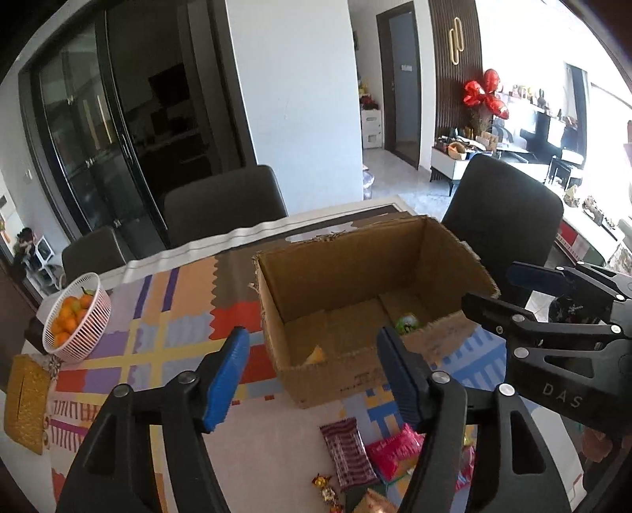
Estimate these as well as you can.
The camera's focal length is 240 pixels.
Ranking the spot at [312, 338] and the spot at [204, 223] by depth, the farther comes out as the spot at [204, 223].
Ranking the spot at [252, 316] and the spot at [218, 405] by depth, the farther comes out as the spot at [252, 316].
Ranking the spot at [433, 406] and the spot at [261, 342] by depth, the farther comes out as the spot at [261, 342].
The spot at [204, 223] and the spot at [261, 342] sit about 47.3 cm from each other.
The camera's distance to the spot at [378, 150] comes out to 319.6 cm.
